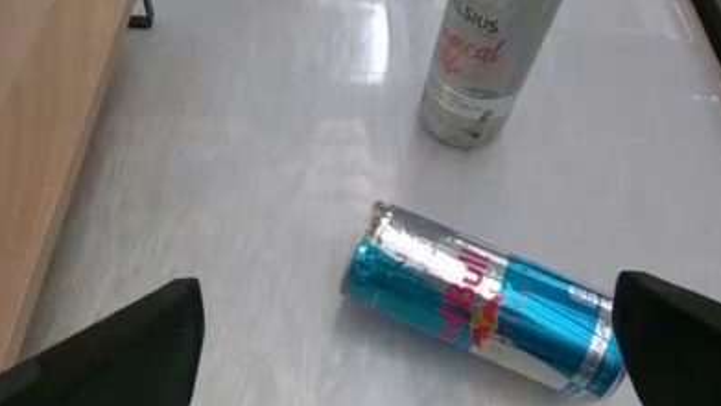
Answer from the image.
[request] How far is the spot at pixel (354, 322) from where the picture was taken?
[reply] 0.319m
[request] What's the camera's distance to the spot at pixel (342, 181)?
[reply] 0.369m
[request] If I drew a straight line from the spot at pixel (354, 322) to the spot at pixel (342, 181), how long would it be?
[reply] 0.092m
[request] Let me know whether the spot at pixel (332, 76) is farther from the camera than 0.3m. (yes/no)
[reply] yes
